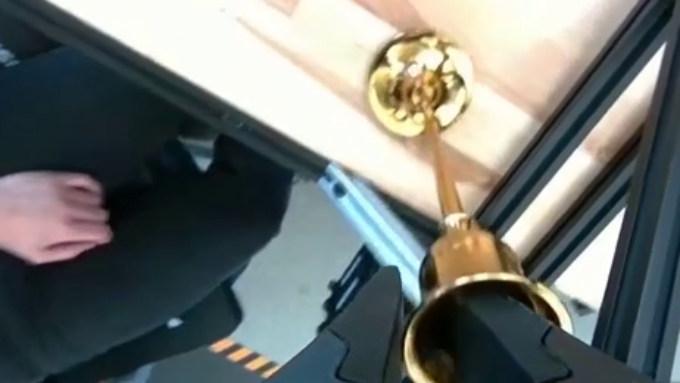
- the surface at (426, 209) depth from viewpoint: 343 millimeters
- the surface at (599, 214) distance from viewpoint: 303 millimeters
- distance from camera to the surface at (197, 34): 315 millimeters
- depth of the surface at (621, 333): 164 millimeters
